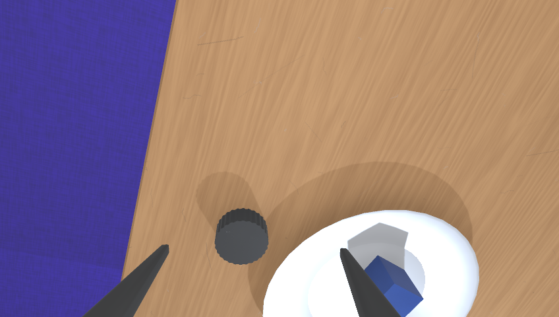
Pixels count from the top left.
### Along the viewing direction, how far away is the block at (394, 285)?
approximately 270 millimeters

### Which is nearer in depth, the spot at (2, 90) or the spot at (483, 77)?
the spot at (483, 77)

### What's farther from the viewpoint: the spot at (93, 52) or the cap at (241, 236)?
the spot at (93, 52)

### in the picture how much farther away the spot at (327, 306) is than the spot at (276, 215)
approximately 43 millimeters

